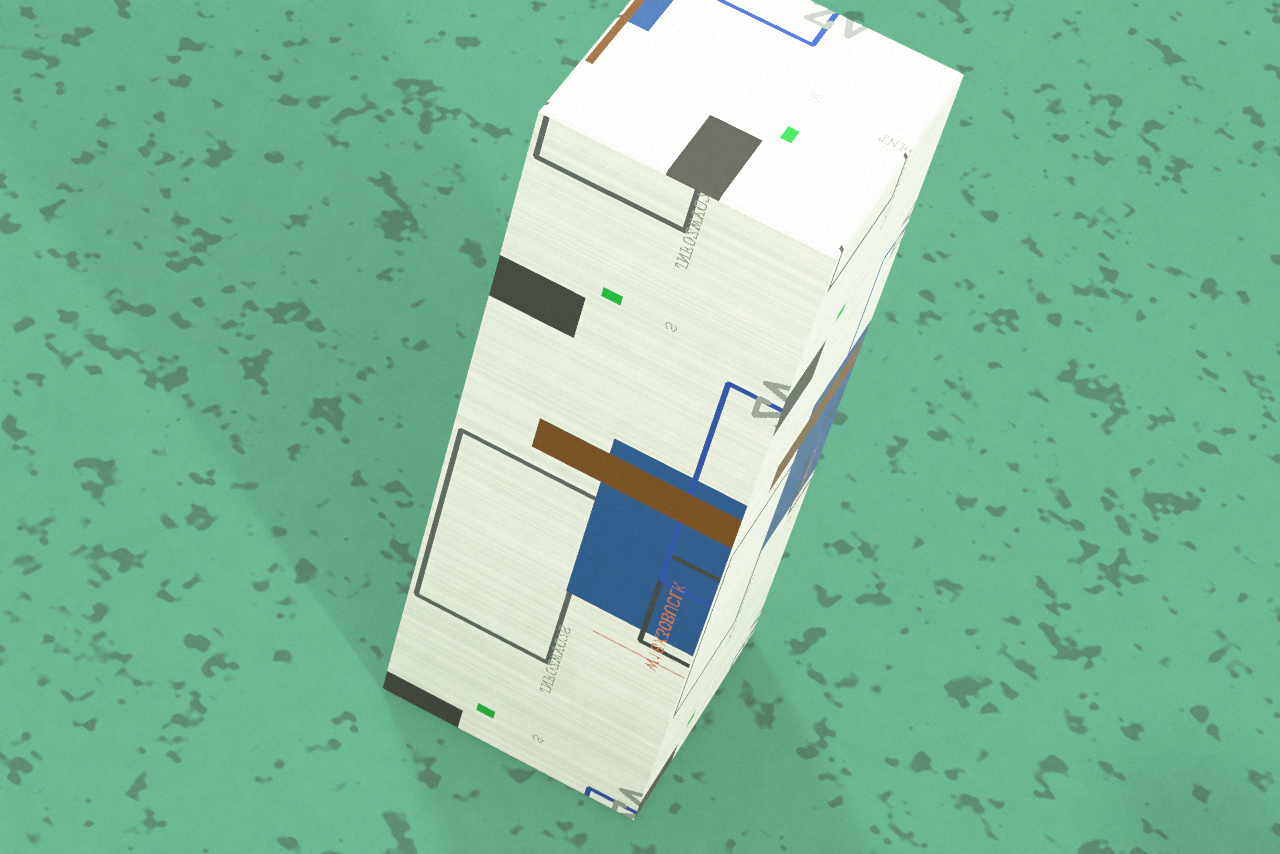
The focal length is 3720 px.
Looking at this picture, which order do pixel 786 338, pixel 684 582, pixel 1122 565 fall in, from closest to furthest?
pixel 786 338
pixel 684 582
pixel 1122 565

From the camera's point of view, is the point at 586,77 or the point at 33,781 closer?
the point at 586,77

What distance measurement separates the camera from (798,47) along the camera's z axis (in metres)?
0.783

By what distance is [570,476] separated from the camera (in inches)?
31.99

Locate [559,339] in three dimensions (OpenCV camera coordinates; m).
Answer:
(-0.017, -0.019, 0.789)

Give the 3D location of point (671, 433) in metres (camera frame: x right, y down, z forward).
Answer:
(0.007, 0.001, 0.791)

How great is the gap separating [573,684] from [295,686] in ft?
0.234

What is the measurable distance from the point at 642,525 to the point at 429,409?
15.2 cm

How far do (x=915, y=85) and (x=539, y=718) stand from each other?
0.596 feet

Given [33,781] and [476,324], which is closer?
[33,781]

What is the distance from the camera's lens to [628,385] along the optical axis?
78.8cm

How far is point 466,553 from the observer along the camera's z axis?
842 mm

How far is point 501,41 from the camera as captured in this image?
3.464ft

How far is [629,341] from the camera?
780 millimetres

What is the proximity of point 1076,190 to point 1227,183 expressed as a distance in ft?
0.162

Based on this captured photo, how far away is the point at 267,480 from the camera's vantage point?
92.2cm

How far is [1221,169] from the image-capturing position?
108.8 centimetres

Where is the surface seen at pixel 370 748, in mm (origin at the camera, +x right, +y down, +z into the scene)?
(-63, 75, 872)

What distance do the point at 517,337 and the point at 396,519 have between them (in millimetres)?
140

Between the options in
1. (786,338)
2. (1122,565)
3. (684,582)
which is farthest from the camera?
(1122,565)

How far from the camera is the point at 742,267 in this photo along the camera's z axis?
2.473 ft

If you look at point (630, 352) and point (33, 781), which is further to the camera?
point (33, 781)

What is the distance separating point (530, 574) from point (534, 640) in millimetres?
20
